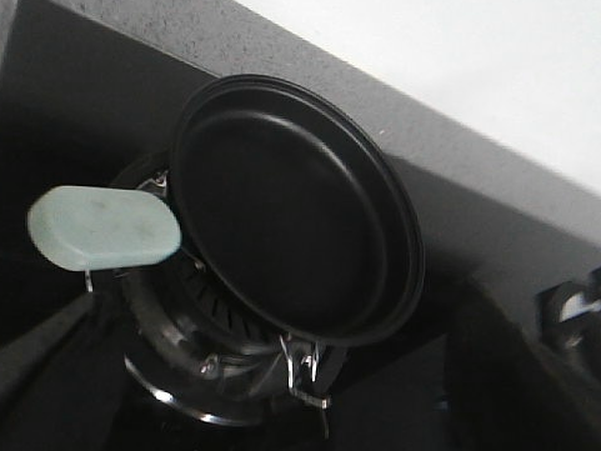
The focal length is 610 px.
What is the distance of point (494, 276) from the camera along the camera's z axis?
571 millimetres

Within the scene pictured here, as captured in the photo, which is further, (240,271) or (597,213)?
(597,213)

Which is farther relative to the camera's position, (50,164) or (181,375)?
(50,164)

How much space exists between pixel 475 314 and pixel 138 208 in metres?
0.164

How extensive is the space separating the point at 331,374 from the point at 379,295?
70 millimetres

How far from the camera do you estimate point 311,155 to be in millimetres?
374

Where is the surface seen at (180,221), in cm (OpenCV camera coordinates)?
(-5.5, -0.2, 28.1)

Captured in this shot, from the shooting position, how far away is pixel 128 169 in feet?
1.186

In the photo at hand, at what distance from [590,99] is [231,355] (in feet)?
1.736

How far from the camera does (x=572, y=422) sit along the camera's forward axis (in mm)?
79

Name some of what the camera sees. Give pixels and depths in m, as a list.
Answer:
- pan (291, 208): 0.355 m

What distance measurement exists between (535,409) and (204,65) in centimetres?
42.4

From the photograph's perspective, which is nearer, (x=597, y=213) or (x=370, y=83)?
(x=370, y=83)

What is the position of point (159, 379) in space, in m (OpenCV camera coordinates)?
(-0.072, 0.079, 0.319)

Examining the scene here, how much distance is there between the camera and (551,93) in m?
0.658

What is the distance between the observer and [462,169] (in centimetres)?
63.6

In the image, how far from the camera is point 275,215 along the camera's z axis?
1.132 feet

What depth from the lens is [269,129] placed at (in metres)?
0.358
